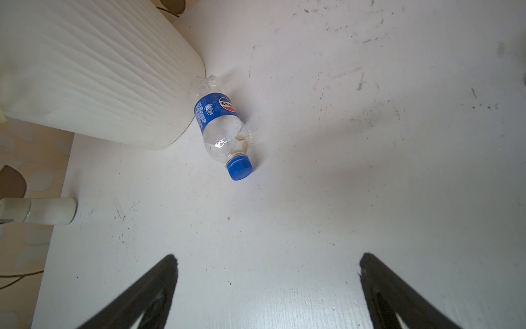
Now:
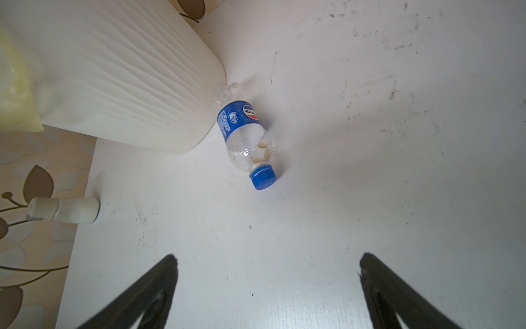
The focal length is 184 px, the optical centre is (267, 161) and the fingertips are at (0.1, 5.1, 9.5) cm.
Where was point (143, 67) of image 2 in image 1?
[114, 58]
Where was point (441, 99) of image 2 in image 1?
[403, 89]
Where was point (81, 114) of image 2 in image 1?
[48, 106]
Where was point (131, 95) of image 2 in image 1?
[102, 87]
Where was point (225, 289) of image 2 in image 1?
[204, 280]
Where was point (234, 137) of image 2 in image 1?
[210, 129]
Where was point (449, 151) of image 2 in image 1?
[409, 137]
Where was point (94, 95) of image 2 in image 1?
[62, 86]
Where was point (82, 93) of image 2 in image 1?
[48, 83]
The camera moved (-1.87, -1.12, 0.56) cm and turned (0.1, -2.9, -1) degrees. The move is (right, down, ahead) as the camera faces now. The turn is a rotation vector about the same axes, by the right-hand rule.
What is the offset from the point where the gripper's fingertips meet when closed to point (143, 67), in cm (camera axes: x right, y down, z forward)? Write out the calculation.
Same point in image 1: (114, 58)
Lens distortion: small
With the camera's turn undone = (114, 58) rotated by (-0.1, 2.9, 1) degrees = (131, 60)
Disparity in x = 131 - 143 = -12 px
Pixels from centre = 131 - 267 = -136 px
Depth = (focal length × move right - pixels from centre × move ahead) / disparity = (184 × (-1.87) - (-136) × 0.56) / (-12) = (-344.08 - (-76.16)) / (-12) = -267.92 / (-12) = 22.3 cm
Right of the camera ≈ -15.1 cm
Down from the camera ≈ -10.6 cm
From the fingertips = (right, down, depth) - fingertips = (-15.1, -10.6, 22.3) - (0.1, 5.1, 9.5) = (-15.2, -15.7, 12.8) cm
Between the fingers? no
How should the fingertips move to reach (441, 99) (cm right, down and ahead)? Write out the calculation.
Same point in image 1: (403, 89)
Lens distortion: small
With the camera's turn undone = (403, 89) rotated by (-0.1, 2.9, 1) degrees = (419, 89)
Disparity in x = 419 - 441 = -22 px
Pixels from centre = 419 - 267 = 152 px
Depth = (focal length × move right - pixels from centre × move ahead) / disparity = (184 × (-1.87) - 152 × 0.56) / (-22) = (-344.08 - 85.12) / (-22) = -429.2 / (-22) = 19.5 cm
Right of the camera ≈ 18.5 cm
Down from the camera ≈ -6.1 cm
From the fingertips = (right, down, depth) - fingertips = (18.5, -6.1, 19.5) - (0.1, 5.1, 9.5) = (18.4, -11.2, 10.0) cm
Between the fingers? no
